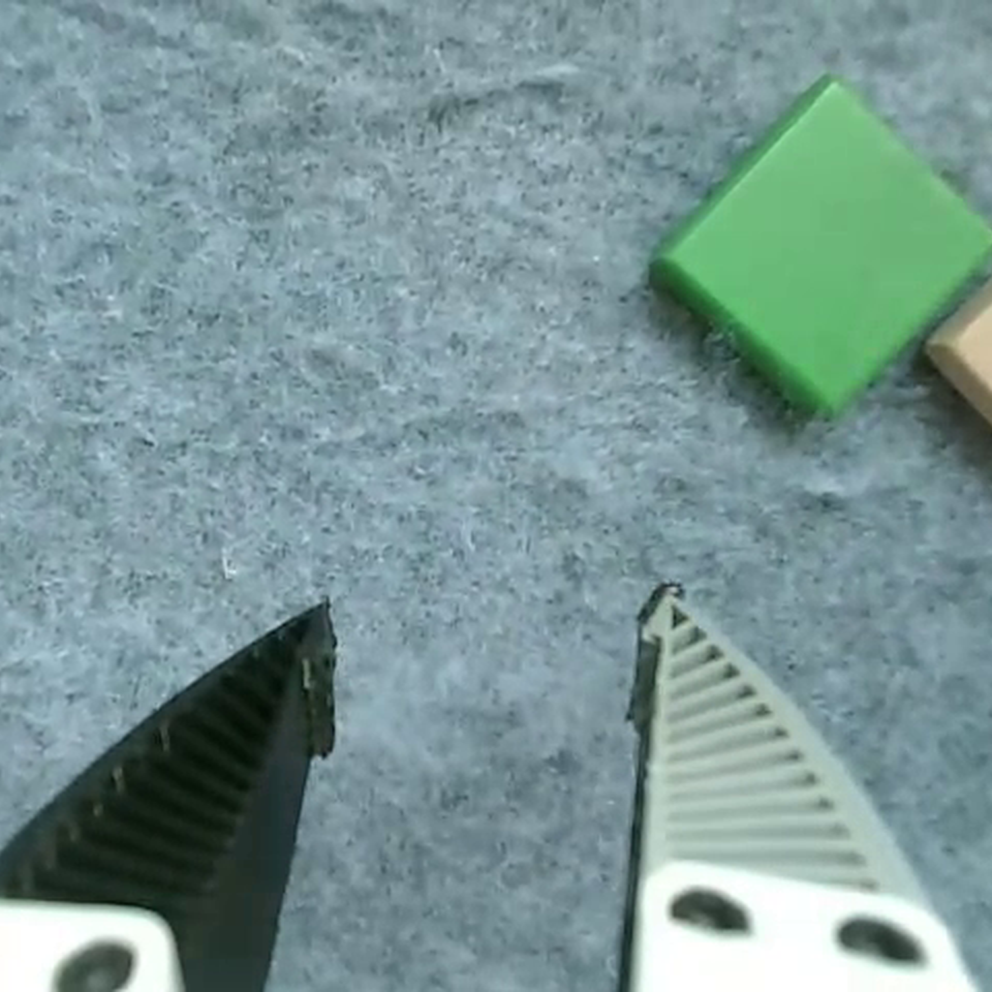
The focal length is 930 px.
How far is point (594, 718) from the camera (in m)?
0.152
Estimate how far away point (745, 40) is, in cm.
13.8
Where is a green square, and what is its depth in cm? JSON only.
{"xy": [827, 236], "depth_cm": 13.2}
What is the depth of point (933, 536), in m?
0.146
